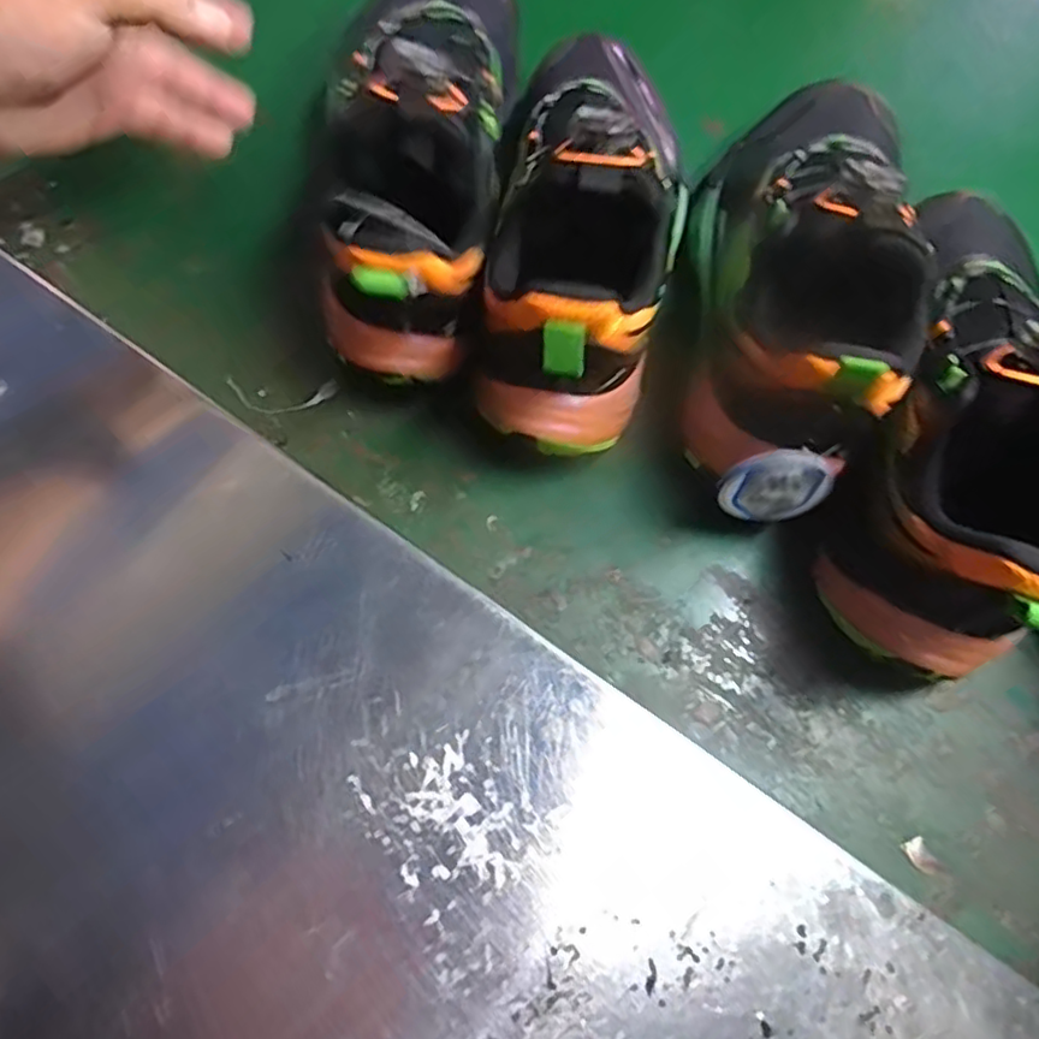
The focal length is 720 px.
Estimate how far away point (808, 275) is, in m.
0.307
